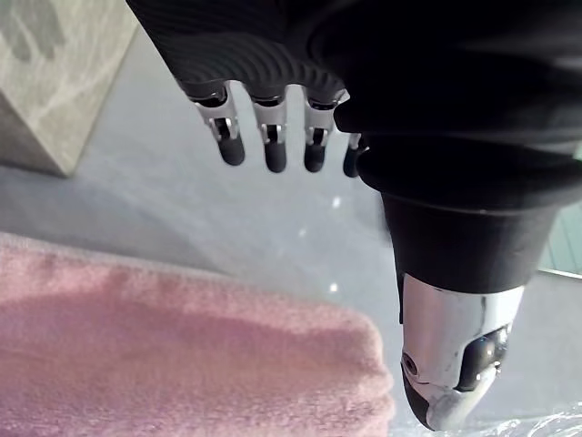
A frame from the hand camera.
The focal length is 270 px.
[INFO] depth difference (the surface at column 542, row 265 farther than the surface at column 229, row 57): 10.6 inches
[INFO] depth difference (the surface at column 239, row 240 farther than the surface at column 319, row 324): 2.0 inches
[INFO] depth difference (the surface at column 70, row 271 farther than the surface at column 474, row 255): 4.1 inches
